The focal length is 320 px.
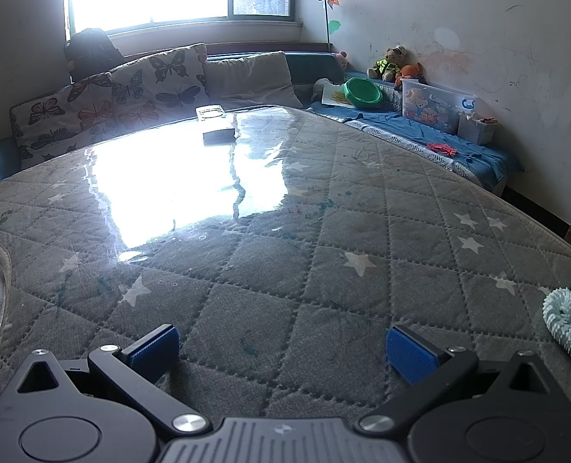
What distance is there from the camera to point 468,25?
1.43 metres

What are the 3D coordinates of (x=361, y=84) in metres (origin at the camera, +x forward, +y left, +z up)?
(2.220, -0.583, 1.132)

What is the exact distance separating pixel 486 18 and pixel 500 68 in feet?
1.07

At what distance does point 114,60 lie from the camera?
4.785ft

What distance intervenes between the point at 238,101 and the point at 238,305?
1925 mm

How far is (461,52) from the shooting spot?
1556 millimetres

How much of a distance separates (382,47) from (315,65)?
0.57 metres

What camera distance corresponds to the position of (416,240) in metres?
0.21

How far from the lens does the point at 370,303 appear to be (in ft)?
0.53

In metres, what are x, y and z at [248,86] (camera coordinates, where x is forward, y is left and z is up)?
(1.920, 0.237, 0.952)

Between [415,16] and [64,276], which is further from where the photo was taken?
[415,16]

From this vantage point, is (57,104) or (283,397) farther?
(57,104)

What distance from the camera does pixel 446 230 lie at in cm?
22.2

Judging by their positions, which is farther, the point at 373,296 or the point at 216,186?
the point at 216,186

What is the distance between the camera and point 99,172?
1.048 ft

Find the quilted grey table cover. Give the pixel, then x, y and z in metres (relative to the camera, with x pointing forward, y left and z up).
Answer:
[283,282], at (0.174, 0.001, -0.028)

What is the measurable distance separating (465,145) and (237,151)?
1.69m

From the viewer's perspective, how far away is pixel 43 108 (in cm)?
123.5
